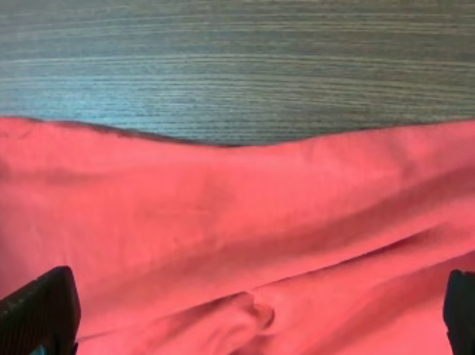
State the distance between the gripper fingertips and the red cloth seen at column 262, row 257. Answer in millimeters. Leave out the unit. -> 174
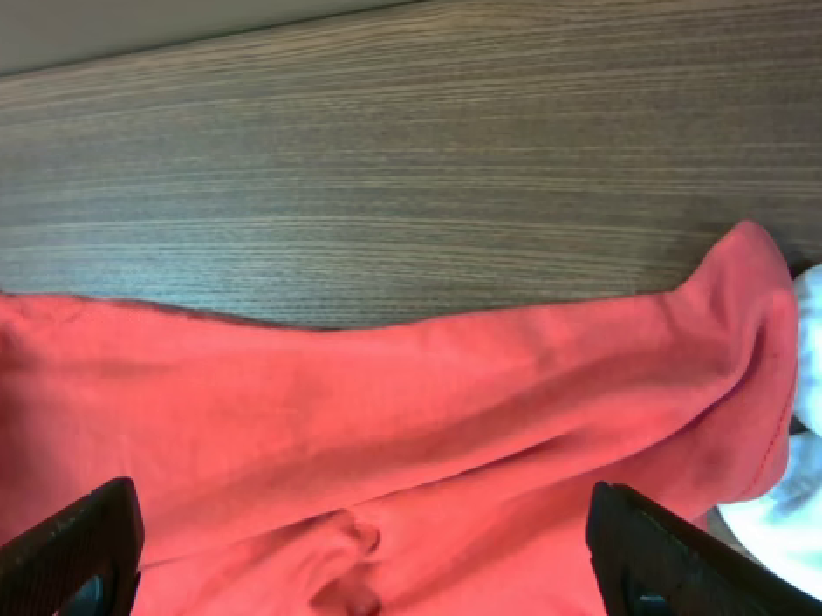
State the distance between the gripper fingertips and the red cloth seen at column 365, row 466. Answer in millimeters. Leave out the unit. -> 173
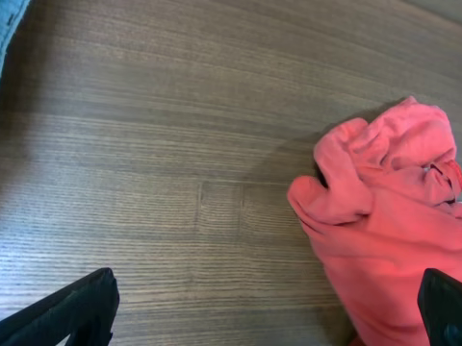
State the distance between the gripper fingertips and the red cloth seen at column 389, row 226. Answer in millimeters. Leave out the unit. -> 178
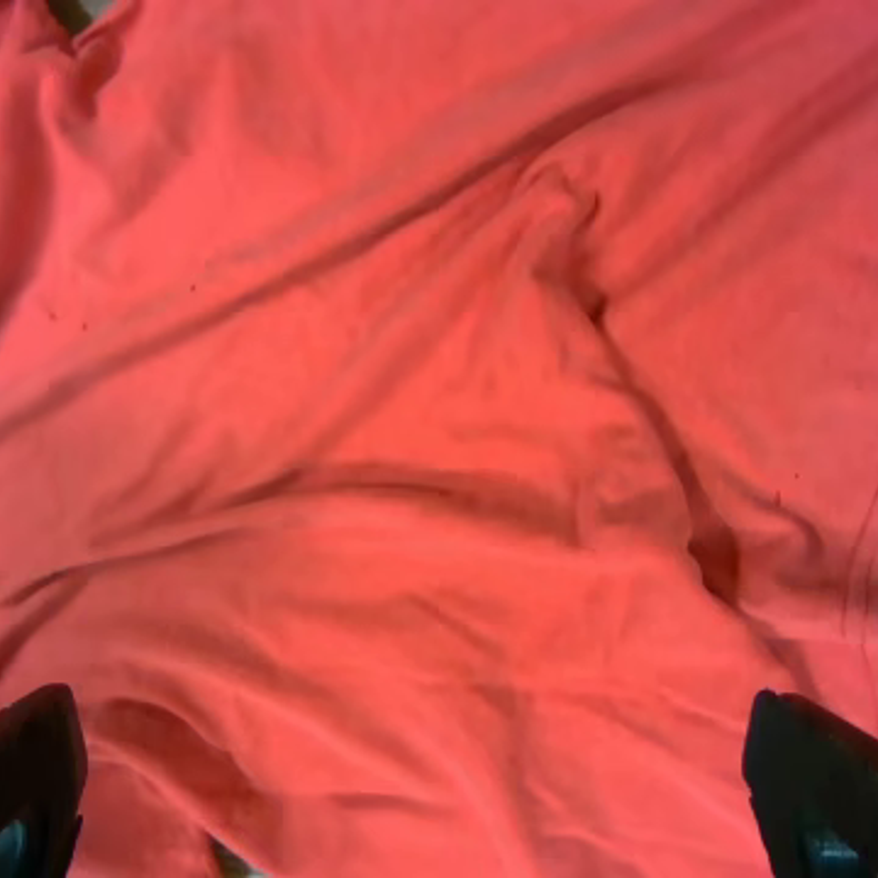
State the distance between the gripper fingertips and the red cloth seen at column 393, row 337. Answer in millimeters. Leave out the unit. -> 237
